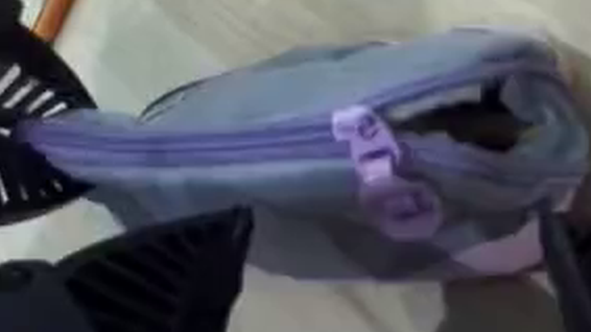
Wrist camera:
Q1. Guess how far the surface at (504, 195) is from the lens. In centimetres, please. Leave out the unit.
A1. 21.8

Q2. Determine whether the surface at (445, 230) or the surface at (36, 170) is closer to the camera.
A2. surface at (445, 230)

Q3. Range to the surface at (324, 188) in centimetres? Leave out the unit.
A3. 21.6

